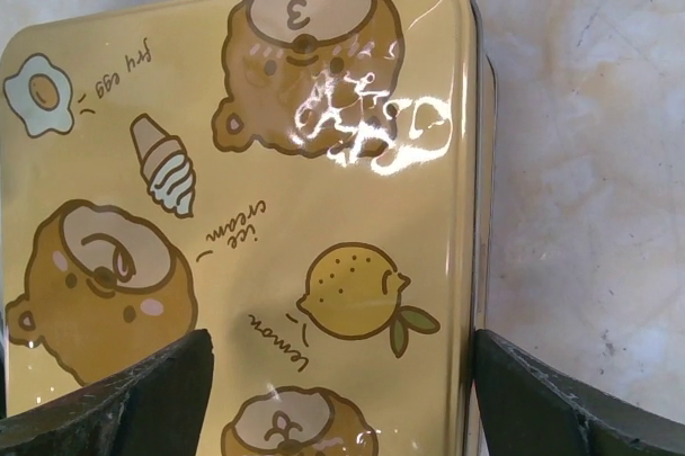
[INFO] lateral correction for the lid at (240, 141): Left.
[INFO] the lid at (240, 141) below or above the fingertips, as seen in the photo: Above.
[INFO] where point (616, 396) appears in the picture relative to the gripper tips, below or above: Below.
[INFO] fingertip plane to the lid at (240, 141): 4.7 cm.
